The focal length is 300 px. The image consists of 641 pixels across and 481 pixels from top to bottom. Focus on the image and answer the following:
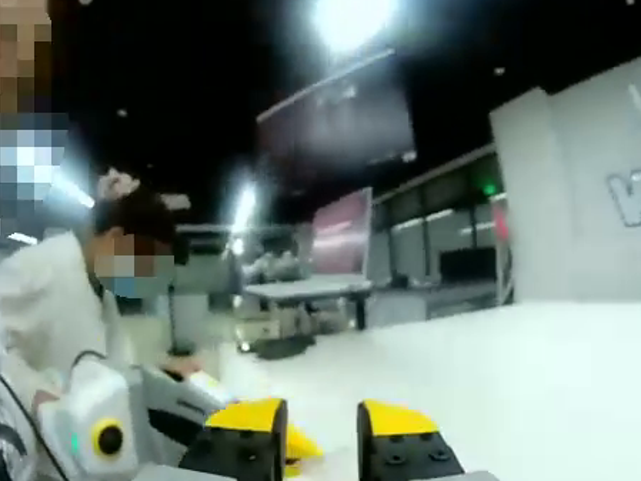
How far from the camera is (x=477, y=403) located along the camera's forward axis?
281mm

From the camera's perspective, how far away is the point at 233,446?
0.07 m

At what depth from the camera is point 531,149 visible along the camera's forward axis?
223.2 centimetres

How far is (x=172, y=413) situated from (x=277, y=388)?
0.884 feet

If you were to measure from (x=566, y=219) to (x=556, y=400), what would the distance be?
2.54m

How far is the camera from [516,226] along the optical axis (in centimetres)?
237.1

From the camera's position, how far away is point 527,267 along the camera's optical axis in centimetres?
224.6

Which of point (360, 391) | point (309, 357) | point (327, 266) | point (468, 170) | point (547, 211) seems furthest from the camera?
point (468, 170)

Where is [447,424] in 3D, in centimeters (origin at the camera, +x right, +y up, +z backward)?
(13.1, -18.3, -24.5)

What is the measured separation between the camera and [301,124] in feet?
3.01

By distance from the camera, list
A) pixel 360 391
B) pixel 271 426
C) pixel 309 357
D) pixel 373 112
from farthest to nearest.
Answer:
pixel 373 112
pixel 309 357
pixel 360 391
pixel 271 426

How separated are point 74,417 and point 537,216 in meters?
2.96

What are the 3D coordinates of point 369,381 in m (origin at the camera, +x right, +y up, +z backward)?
(0.072, -0.205, -0.403)

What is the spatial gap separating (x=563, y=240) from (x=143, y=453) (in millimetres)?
2846

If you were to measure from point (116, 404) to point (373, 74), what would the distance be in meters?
0.87

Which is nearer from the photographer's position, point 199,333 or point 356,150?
point 356,150

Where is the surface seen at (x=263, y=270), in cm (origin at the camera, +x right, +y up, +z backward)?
(-78.1, -40.8, -408.6)

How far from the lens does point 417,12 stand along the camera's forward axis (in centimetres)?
169.6

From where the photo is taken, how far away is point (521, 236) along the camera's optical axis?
231.8 cm

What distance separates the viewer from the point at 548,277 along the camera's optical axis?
2.05m

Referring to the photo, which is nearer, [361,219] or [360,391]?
[360,391]

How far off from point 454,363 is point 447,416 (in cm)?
20.1

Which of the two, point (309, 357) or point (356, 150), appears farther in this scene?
point (356, 150)
